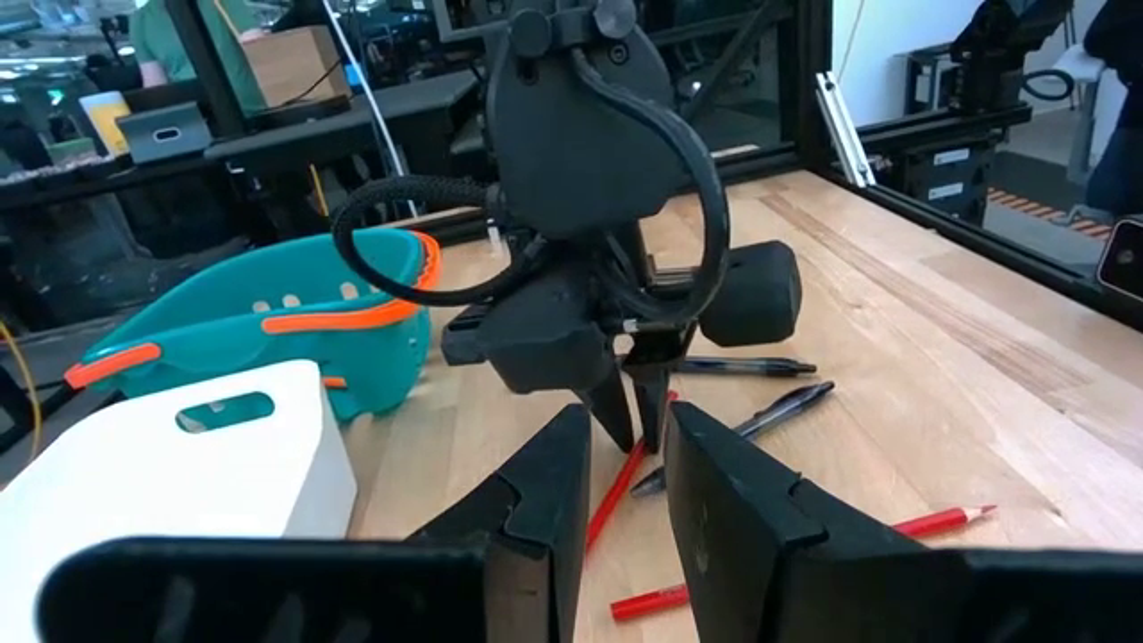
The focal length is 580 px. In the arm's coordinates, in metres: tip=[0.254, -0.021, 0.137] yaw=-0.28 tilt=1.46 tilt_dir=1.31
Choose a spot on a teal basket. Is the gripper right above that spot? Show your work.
Teal basket: at (268, 331)
Where the gripper would land: below the picture
Error right in the picture ≈ -0.213 m
Error up in the picture ≈ 0.222 m
Picture right, in the arm's axes = (cos(yaw), sin(yaw)) = (cos(-0.28), sin(-0.28)) = (0.961, -0.276)
Picture up, in the arm's axes = (-sin(yaw), cos(yaw)) = (0.276, 0.961)
Move = error right × picture right + error up × picture up = -0.213 × (0.961, -0.276) + 0.222 × (0.276, 0.961) = (-0.143, 0.272) m
Target = tip + move = (0.254, -0.021) + (-0.143, 0.272) = (0.111, 0.251) m
Distance to move = √((-0.143)² + 0.272²) = 0.307 m
Lined up (within 0.02 m)? 0.307 ≥ 0.02, so no
